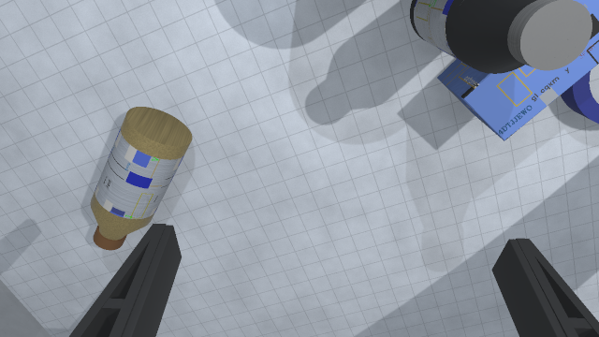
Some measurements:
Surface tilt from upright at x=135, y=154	83°
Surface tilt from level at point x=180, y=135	90°
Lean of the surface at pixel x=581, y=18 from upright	90°
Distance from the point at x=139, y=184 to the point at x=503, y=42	29.6 centimetres
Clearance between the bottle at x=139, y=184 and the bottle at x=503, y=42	21.7 centimetres
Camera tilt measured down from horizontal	64°
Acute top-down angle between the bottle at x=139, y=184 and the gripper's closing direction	61°
